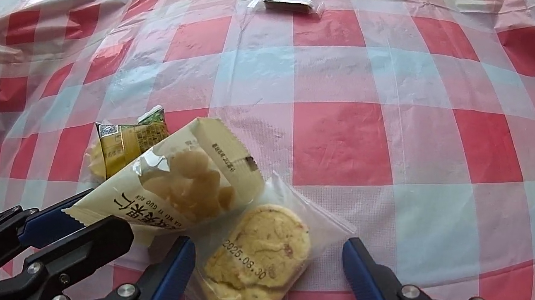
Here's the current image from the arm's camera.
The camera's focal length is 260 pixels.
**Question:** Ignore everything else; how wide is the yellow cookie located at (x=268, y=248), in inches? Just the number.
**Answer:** 1.4

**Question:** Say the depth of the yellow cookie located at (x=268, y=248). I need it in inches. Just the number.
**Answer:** 4.4

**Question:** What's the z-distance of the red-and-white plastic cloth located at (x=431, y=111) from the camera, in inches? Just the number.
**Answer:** 5.5

